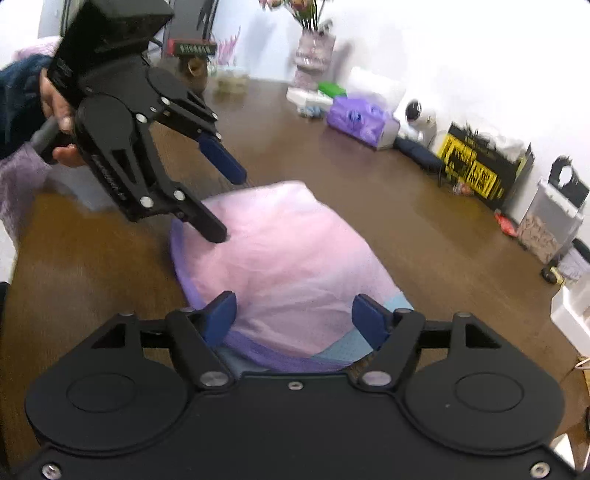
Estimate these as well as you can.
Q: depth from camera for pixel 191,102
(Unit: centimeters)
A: 21.7
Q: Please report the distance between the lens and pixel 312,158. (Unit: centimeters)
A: 42.0
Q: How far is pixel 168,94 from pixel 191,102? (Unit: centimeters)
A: 2.8
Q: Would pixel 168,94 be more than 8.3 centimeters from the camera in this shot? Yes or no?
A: yes
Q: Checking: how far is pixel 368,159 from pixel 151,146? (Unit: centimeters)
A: 40.5
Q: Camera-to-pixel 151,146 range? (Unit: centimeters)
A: 15.7
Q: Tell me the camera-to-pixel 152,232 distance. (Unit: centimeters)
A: 21.7
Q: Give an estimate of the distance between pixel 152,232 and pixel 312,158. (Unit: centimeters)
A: 27.9
